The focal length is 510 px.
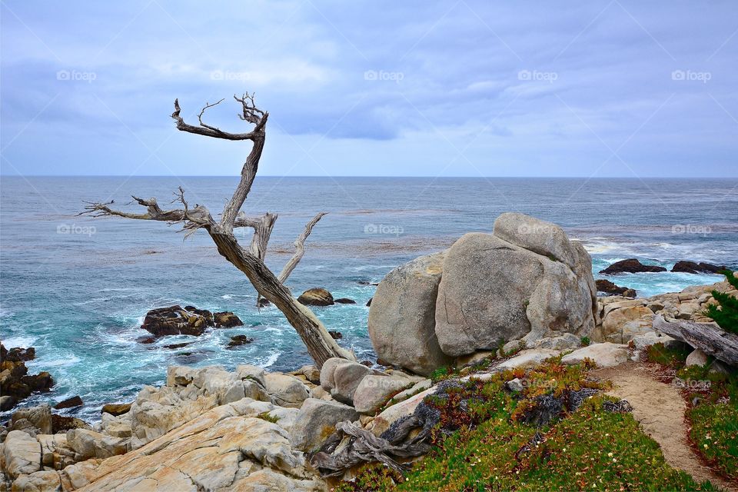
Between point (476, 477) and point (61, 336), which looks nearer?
point (476, 477)

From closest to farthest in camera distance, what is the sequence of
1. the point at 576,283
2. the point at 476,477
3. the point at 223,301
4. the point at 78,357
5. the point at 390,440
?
the point at 476,477 → the point at 390,440 → the point at 576,283 → the point at 78,357 → the point at 223,301

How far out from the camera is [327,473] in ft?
35.9

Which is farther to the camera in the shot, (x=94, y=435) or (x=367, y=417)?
(x=94, y=435)

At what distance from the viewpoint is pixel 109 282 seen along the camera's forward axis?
145 ft

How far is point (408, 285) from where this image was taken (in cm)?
1648

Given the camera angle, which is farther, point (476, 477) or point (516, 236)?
point (516, 236)

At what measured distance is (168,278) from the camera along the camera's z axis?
46250 mm

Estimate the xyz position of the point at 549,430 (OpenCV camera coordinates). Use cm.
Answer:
(351, 358, 995)

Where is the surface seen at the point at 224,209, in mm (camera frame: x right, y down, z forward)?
(-4982, -1262, 17672)

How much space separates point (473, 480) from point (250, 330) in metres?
24.8

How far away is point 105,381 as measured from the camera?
2477cm

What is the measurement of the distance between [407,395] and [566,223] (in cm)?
7187

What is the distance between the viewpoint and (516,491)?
8594 mm

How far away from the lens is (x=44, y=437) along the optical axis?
15.5 meters

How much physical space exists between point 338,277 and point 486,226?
37017mm

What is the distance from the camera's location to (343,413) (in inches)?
504

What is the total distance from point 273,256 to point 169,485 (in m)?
42.6

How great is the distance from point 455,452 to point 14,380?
22776mm

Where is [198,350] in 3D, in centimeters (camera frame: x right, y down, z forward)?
(-955, 584, 2867)

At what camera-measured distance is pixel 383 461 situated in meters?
10.5

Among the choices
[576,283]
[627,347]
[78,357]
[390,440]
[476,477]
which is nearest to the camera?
[476,477]

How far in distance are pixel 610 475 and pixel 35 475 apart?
13.7 meters
